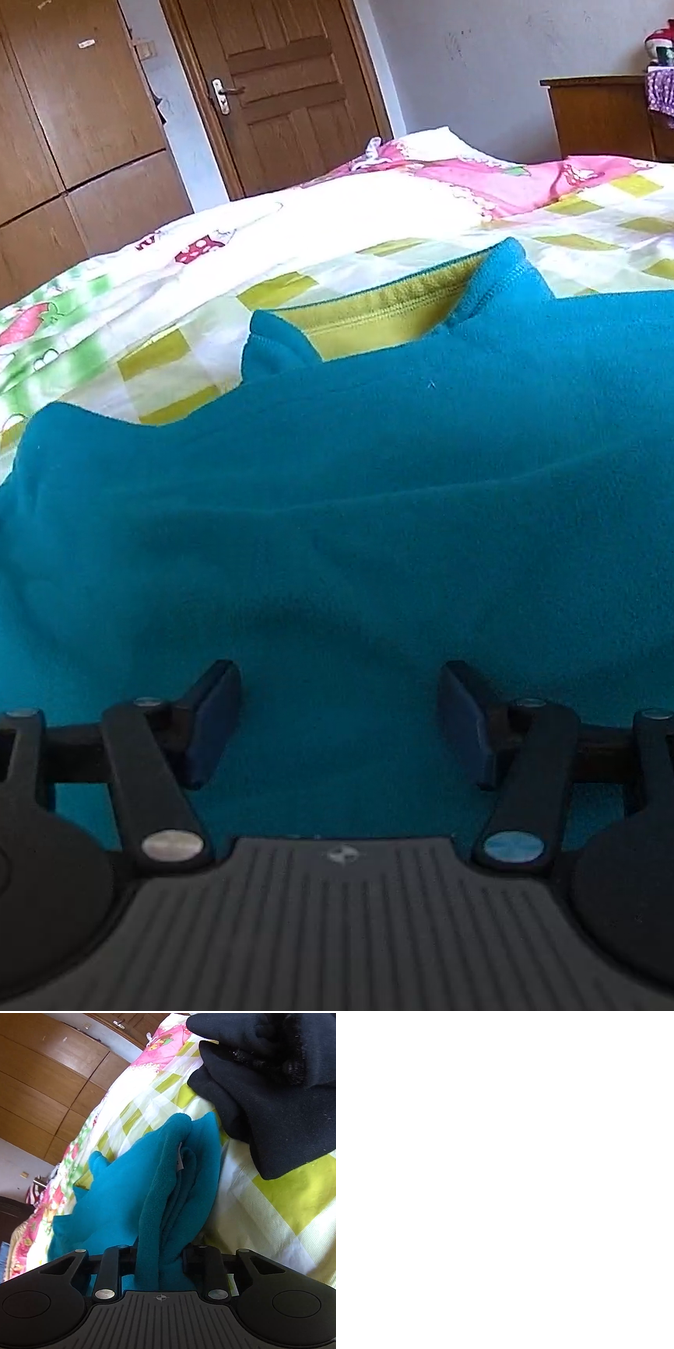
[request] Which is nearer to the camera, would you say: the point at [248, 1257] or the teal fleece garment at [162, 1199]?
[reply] the point at [248, 1257]
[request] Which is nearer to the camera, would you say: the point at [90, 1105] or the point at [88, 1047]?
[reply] the point at [88, 1047]
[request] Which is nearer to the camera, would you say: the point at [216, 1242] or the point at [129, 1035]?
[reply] the point at [216, 1242]
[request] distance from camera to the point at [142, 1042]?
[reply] 2.11 m
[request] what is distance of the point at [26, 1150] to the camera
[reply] 2.05 m
